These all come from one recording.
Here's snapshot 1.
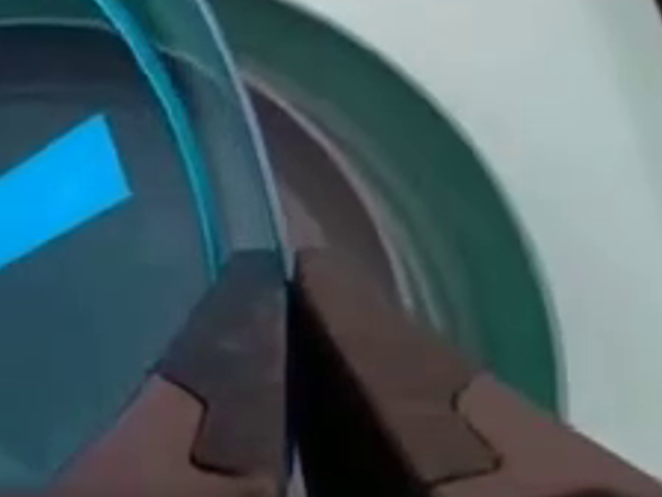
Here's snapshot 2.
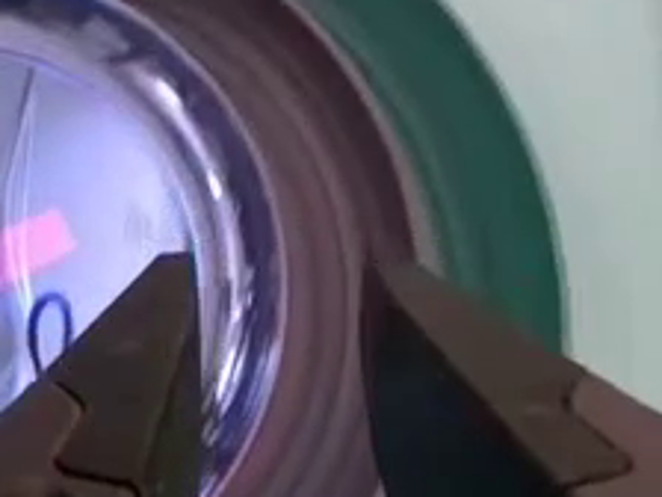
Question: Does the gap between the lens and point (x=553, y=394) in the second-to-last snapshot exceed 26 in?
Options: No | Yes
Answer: No

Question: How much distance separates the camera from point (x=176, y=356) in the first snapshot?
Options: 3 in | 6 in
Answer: 3 in

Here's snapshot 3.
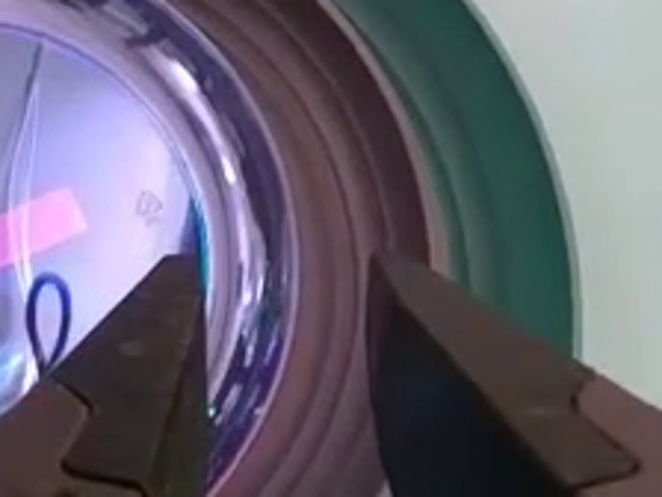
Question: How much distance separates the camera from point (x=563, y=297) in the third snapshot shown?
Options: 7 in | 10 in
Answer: 10 in

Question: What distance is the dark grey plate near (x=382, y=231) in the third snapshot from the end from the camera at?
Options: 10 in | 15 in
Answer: 10 in

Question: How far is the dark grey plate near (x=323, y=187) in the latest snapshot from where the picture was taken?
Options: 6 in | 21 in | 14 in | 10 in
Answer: 10 in

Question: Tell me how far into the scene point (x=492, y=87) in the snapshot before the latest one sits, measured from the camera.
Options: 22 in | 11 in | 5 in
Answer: 11 in

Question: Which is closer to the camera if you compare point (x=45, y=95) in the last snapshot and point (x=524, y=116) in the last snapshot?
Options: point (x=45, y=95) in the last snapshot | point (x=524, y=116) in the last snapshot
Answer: point (x=45, y=95) in the last snapshot

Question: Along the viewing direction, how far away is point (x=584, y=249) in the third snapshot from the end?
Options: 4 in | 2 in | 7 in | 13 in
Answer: 13 in

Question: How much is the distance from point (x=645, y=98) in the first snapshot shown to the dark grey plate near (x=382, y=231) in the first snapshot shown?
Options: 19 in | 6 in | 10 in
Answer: 6 in

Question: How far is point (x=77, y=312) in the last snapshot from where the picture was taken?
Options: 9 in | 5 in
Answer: 9 in

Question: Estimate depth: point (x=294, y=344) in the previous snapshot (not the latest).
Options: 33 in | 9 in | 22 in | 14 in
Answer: 9 in

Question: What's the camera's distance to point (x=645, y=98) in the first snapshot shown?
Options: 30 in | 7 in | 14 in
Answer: 14 in

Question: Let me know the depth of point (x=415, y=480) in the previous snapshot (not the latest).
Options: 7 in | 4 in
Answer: 4 in

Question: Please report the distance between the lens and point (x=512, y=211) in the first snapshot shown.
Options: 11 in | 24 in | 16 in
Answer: 11 in

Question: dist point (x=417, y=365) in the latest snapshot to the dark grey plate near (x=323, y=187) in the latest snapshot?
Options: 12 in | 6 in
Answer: 6 in

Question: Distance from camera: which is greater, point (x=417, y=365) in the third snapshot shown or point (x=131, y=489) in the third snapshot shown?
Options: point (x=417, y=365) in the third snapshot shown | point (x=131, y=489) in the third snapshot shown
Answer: point (x=417, y=365) in the third snapshot shown

